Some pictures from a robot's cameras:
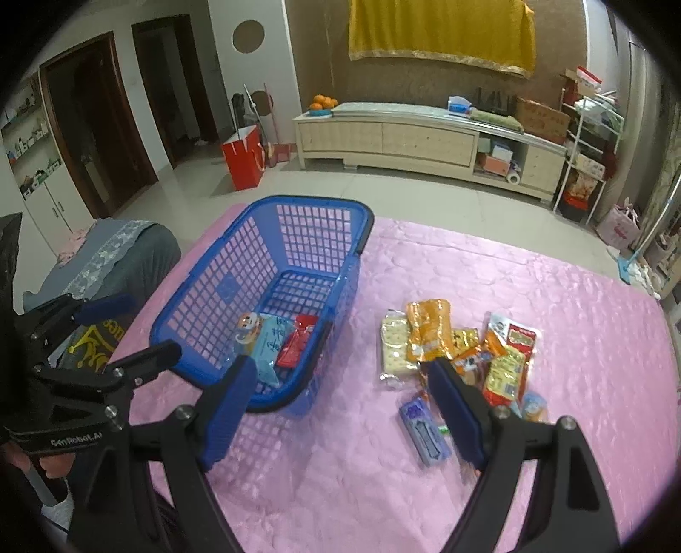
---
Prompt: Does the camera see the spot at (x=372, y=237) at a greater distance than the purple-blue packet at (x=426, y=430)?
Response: Yes.

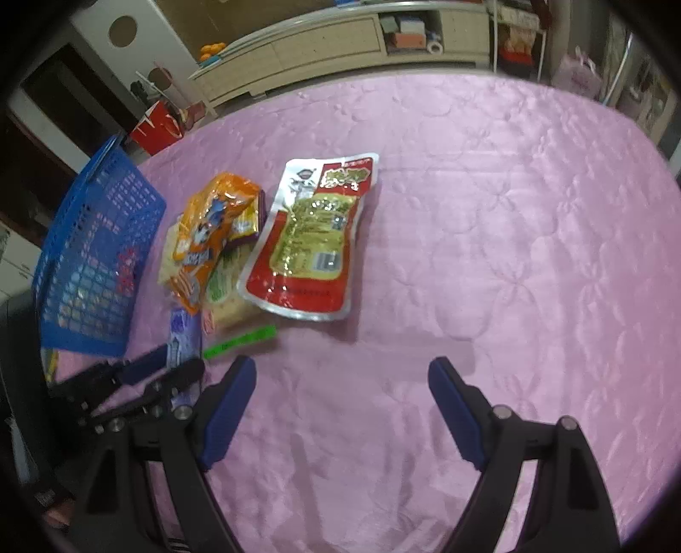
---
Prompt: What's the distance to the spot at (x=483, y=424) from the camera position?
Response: 66 millimeters.

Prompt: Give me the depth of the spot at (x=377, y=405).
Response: 145 millimeters.

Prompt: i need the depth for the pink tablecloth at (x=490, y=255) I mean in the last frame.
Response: 158 millimeters.

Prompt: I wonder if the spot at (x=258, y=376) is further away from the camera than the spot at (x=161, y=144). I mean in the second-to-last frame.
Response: No.

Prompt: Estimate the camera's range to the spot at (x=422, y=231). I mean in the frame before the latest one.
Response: 468 millimeters.

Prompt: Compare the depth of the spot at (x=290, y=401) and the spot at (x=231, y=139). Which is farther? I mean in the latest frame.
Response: The spot at (x=231, y=139).

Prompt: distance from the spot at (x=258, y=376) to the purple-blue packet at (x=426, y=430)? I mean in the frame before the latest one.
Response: 201 millimeters.

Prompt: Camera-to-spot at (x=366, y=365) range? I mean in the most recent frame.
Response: 156 millimeters.

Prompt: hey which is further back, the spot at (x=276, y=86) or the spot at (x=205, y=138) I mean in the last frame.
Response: The spot at (x=276, y=86).

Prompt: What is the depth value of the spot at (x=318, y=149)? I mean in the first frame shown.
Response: 1549 millimeters.

